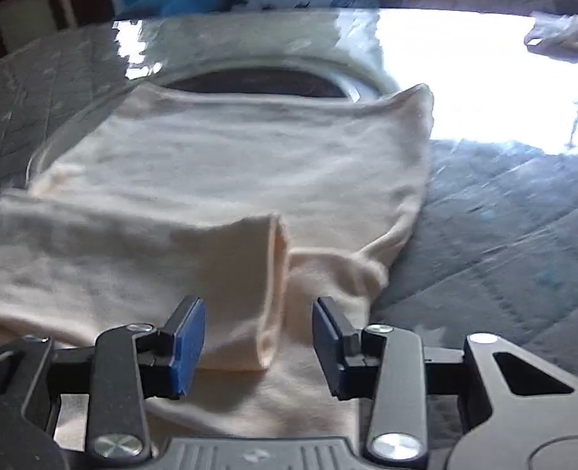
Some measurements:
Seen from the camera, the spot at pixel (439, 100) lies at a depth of 370 mm.
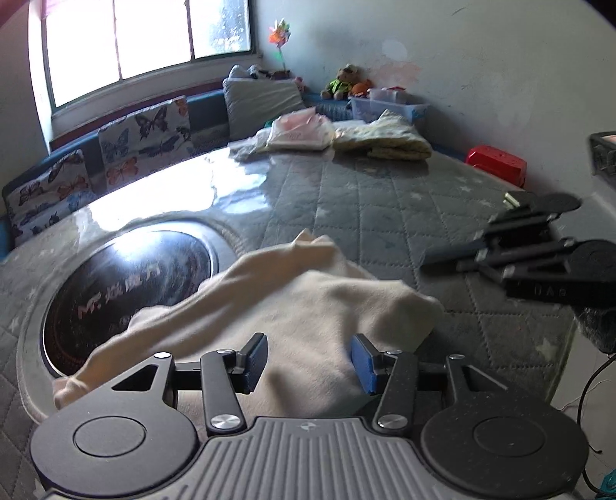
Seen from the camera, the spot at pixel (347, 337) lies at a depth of 163 mm.
